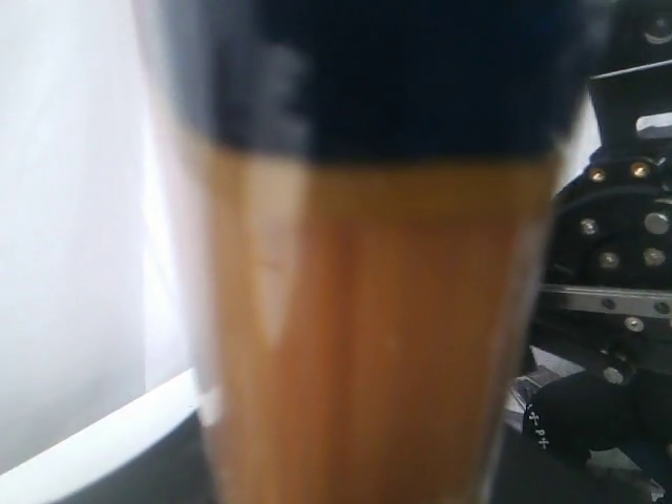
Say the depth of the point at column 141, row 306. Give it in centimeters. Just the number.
70.8

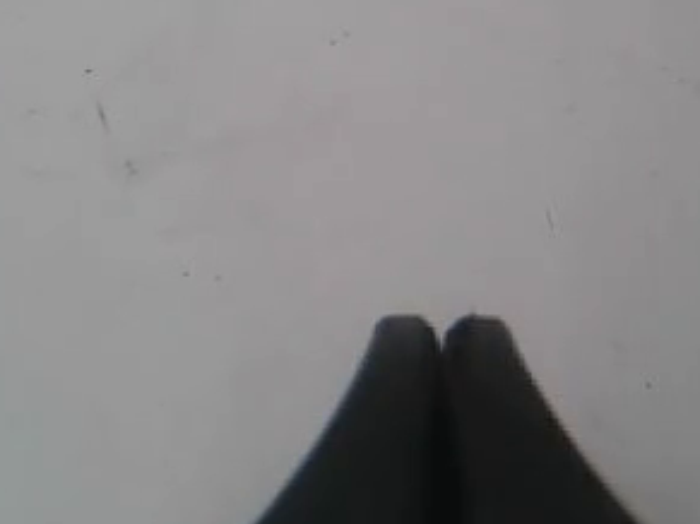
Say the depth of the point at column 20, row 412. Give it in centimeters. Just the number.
23.1

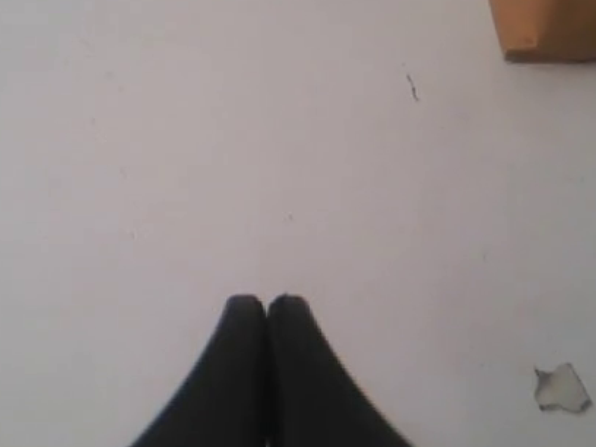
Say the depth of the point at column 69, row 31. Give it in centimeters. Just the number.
55.4

